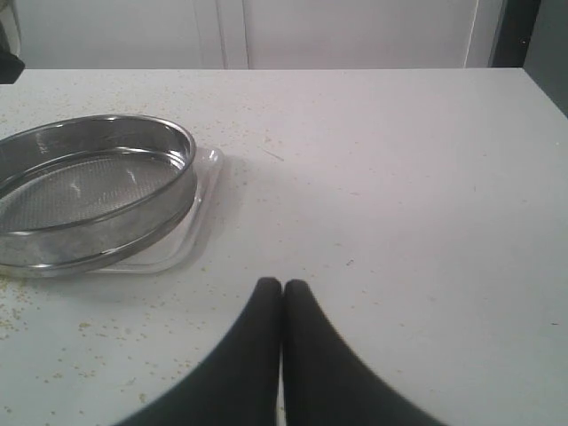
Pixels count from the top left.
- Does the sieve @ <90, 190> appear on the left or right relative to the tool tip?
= left
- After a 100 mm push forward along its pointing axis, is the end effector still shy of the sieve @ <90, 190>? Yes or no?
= Yes.
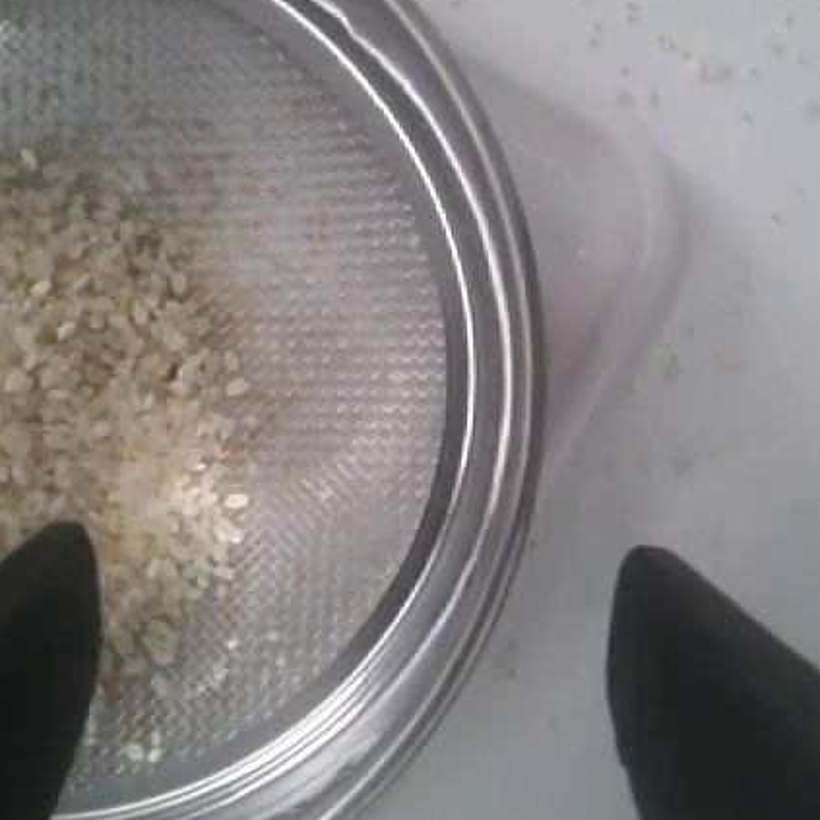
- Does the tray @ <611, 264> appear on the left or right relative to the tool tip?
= right
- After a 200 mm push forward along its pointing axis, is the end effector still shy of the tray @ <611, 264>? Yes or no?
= No.
